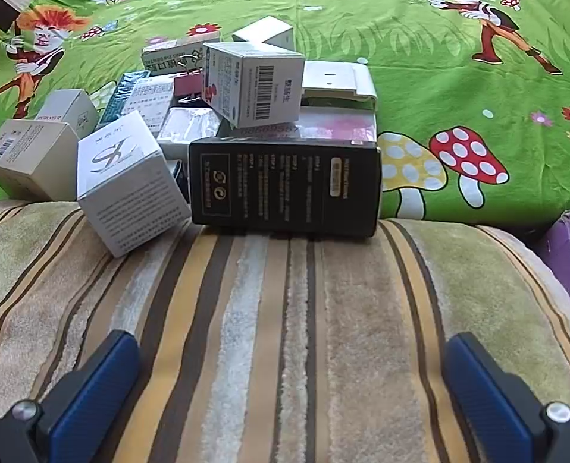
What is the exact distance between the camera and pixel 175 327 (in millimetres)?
118

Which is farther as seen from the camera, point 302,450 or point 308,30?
point 308,30

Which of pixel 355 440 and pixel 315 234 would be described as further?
pixel 315 234

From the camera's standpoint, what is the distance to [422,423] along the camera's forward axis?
0.09 meters

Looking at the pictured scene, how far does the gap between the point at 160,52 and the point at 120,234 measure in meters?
0.23

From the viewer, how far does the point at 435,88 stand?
274 millimetres

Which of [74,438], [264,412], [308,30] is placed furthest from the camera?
[308,30]

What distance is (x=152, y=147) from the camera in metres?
0.15

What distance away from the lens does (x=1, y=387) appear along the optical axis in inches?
3.61

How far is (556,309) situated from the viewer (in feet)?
0.41

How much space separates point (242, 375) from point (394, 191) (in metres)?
0.17

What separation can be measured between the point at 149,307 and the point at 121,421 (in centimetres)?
4.8

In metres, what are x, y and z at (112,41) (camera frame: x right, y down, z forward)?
(-0.222, -0.242, 0.386)

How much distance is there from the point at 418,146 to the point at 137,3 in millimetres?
481

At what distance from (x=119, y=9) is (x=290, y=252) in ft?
1.74

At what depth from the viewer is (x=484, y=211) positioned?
0.22 metres

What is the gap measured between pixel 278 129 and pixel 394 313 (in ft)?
0.42

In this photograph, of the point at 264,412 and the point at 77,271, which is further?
the point at 77,271

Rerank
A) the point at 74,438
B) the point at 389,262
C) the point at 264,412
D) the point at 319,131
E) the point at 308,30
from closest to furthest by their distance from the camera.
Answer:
1. the point at 74,438
2. the point at 264,412
3. the point at 389,262
4. the point at 319,131
5. the point at 308,30

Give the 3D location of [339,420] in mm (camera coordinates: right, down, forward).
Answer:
(15, 51, 89)

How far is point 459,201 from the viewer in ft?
0.72

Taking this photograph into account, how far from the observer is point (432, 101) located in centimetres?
26.6

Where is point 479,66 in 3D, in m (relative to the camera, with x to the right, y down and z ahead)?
(0.185, -0.157, 0.288)
